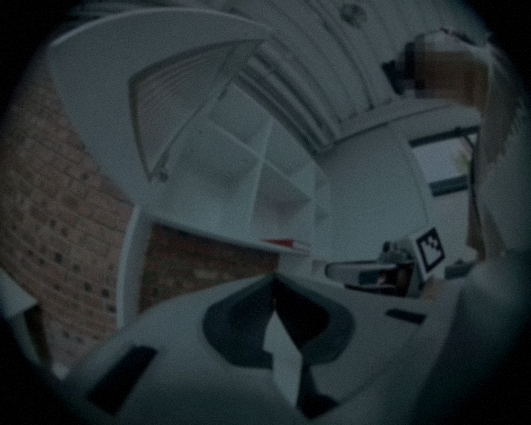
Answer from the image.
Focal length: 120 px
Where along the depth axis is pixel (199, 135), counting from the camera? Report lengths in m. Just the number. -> 0.376
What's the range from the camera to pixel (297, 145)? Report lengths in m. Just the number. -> 0.726
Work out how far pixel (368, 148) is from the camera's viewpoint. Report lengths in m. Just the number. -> 1.101
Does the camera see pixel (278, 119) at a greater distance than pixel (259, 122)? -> yes
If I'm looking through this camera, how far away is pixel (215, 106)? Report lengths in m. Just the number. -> 0.517
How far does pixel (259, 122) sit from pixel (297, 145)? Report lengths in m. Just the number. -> 0.273
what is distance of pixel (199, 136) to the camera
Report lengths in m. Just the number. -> 0.382
